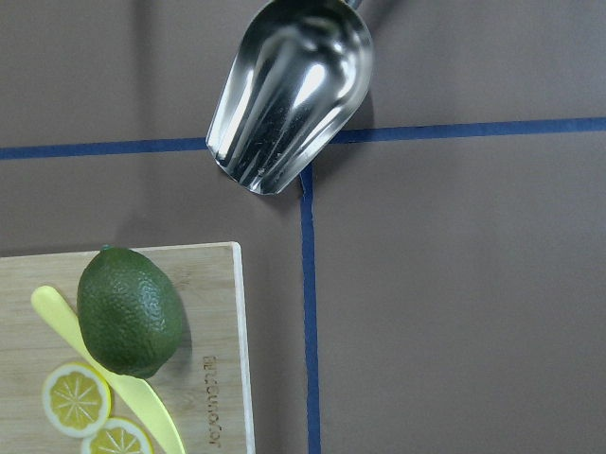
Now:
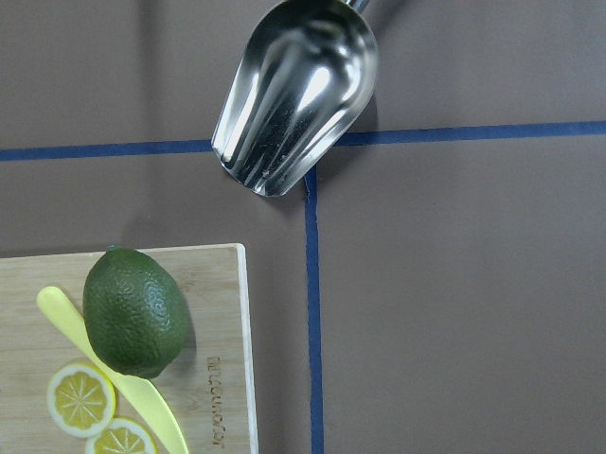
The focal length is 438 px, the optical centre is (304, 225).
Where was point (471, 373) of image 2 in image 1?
[467, 371]
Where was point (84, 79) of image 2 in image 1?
[78, 77]
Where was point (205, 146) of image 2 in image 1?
[200, 144]
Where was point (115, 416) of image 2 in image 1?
[110, 416]
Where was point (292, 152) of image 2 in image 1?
[287, 150]
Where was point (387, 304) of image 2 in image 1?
[384, 302]
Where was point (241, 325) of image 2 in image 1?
[237, 324]
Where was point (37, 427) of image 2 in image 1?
[32, 428]
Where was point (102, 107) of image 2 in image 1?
[96, 105]
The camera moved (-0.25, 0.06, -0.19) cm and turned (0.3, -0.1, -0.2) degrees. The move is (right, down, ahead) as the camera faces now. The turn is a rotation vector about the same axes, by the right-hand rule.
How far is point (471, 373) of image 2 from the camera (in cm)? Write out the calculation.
Same point in image 1: (467, 371)
Lens distortion: small
Corrected for the turn = (467, 371) rotated by (-0.3, 0.1, 0.2) degrees = (468, 374)
Disparity in x = 468 - 471 = -3 px, too small to triangulate
Depth ≈ 33.9 cm
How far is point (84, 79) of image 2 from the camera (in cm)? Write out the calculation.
Same point in image 1: (78, 77)
Lens distortion: small
Corrected for the turn = (78, 77) rotated by (-0.3, 0.1, 0.2) degrees = (80, 79)
Disparity in x = 80 - 84 = -4 px, too small to triangulate
Depth ≈ 36.6 cm
